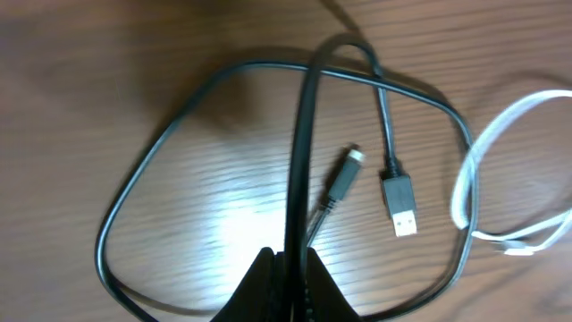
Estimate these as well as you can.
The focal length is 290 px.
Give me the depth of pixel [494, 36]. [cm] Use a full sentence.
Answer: Along the camera's viewing axis, pixel [494, 36] is 15.3 centimeters out.
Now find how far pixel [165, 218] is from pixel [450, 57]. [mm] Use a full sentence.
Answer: A string stretched from pixel [450, 57] to pixel [165, 218] would measure 168 millimeters.
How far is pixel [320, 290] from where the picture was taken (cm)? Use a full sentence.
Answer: From the lens, pixel [320, 290] is about 6.6 centimeters away.
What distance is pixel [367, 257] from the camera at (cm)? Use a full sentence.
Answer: From where the picture was taken, pixel [367, 257] is about 17.6 centimeters away.
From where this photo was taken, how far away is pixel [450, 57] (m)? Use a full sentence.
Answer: In this image, the depth of pixel [450, 57] is roughly 0.151 meters.
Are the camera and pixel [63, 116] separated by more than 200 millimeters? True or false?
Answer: False.
